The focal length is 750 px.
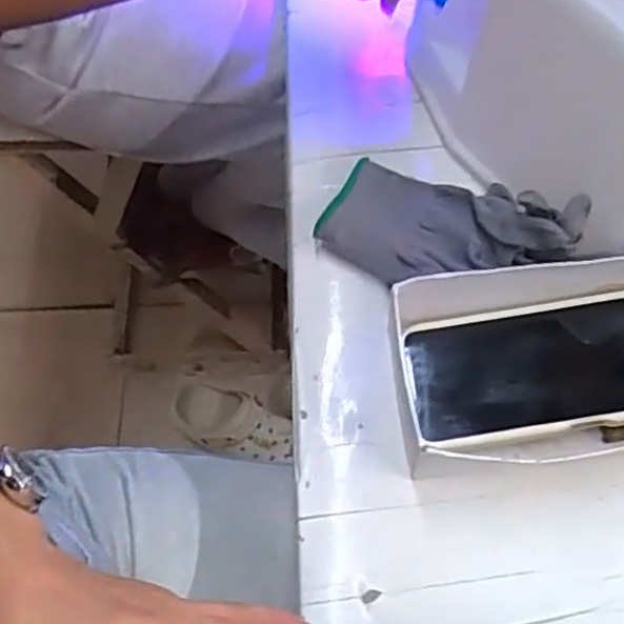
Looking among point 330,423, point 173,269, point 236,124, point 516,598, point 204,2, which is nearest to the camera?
point 516,598

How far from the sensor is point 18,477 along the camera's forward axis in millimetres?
309

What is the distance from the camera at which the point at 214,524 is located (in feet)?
1.553

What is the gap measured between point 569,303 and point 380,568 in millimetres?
193

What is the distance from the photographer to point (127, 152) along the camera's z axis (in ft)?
2.516

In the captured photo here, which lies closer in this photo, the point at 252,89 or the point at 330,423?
the point at 330,423

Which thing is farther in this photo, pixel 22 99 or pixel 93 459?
pixel 22 99

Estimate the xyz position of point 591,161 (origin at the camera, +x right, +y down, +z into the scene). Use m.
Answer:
(0.158, -0.085, 0.416)

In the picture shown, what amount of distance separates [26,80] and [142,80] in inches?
3.91

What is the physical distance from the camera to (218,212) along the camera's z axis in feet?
3.340

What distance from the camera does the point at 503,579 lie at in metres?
0.393

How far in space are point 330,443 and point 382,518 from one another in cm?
5.2

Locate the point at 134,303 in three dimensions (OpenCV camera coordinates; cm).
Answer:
(-31.5, -1.3, 137.4)

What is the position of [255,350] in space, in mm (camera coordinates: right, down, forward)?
(-97, 69, 1312)

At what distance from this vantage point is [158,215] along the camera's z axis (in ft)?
3.384

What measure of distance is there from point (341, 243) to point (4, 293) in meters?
1.149

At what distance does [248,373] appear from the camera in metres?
1.329

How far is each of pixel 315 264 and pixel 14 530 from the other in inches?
9.91

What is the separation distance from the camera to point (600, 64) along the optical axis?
376mm

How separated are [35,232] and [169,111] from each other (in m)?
0.835

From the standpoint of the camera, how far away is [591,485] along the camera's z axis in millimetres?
409

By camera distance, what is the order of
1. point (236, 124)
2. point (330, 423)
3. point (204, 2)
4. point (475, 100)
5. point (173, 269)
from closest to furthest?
point (330, 423)
point (475, 100)
point (204, 2)
point (236, 124)
point (173, 269)
